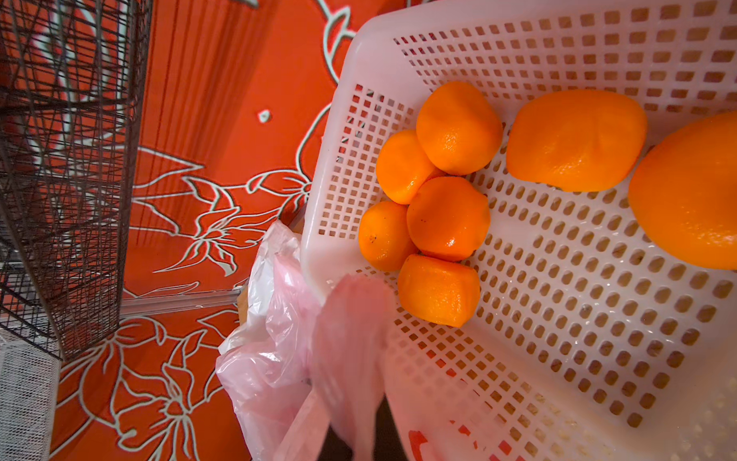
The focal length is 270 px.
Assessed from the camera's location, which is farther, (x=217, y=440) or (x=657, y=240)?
(x=217, y=440)

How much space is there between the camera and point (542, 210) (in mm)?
232

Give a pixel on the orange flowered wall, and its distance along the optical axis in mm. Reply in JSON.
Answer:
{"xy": [220, 116], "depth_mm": 351}

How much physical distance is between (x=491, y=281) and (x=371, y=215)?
0.139 m

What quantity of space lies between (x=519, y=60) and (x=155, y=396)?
35.56 inches

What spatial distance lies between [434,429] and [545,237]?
0.542 ft

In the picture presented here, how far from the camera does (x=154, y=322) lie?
70.1 centimetres

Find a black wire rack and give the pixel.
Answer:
(57, 159)

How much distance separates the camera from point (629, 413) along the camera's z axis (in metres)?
0.189

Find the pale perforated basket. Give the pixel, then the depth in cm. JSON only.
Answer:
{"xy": [567, 365], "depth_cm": 21.4}

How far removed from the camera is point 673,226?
0.146 meters

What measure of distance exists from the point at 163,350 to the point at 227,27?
0.744 m

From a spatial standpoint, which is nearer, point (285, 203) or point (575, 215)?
point (575, 215)

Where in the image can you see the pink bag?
(351, 337)

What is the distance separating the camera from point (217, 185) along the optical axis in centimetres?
44.9

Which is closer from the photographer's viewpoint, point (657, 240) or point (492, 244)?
point (657, 240)

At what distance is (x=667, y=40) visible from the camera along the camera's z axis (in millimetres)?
135

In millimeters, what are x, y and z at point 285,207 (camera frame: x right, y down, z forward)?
(-174, -46, 557)

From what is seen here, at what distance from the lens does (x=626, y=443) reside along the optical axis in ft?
0.613

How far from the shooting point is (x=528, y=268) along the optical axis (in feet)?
0.782

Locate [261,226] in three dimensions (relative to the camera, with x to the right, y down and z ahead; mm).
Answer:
(-239, -8, 589)
